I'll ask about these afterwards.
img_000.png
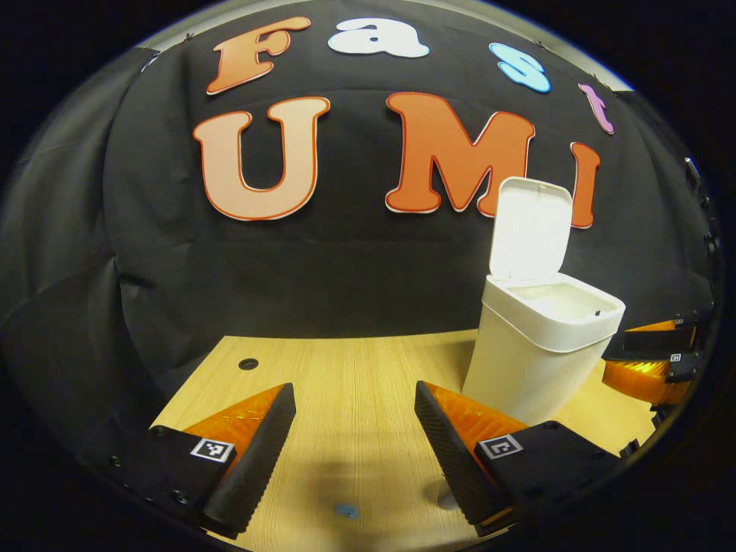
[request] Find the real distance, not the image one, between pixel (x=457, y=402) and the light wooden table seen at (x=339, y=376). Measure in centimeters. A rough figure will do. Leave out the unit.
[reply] 37
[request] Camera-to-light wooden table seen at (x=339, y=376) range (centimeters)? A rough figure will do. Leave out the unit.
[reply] 44
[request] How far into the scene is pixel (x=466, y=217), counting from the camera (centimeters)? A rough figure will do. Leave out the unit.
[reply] 51
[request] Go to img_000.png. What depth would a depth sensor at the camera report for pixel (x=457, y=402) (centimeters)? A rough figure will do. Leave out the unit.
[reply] 11
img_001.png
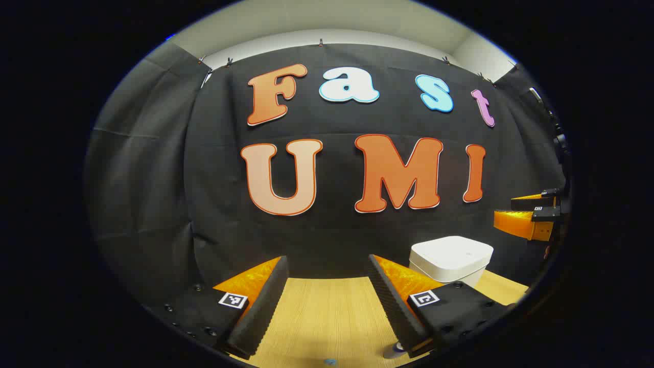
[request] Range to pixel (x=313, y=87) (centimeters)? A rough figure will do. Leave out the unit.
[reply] 60
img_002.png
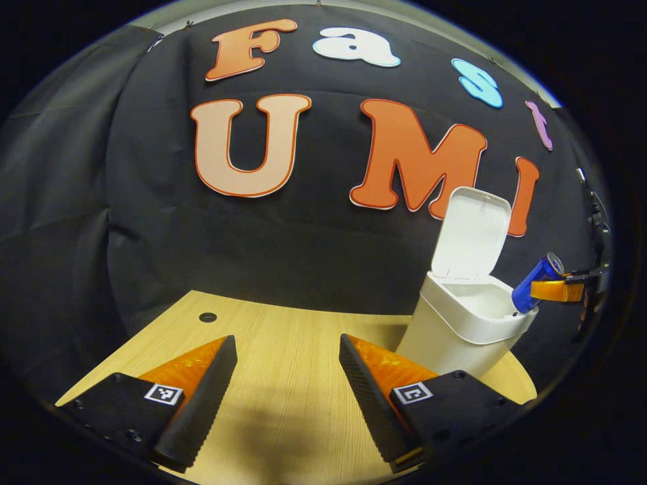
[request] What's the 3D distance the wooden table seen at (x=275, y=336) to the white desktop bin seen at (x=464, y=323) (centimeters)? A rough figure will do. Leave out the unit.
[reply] 49
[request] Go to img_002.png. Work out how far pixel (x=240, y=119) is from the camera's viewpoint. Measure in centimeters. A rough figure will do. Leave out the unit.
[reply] 45
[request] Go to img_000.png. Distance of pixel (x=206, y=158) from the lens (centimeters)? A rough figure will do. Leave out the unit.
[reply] 41
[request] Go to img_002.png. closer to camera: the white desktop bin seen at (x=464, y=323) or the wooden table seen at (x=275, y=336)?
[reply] white desktop bin
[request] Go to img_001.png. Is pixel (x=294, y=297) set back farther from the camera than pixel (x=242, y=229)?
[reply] No.
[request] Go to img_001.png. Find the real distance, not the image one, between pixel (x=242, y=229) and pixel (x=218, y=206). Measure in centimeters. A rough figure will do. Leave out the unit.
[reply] 19
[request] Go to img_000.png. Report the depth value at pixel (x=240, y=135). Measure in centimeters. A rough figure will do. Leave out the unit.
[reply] 40
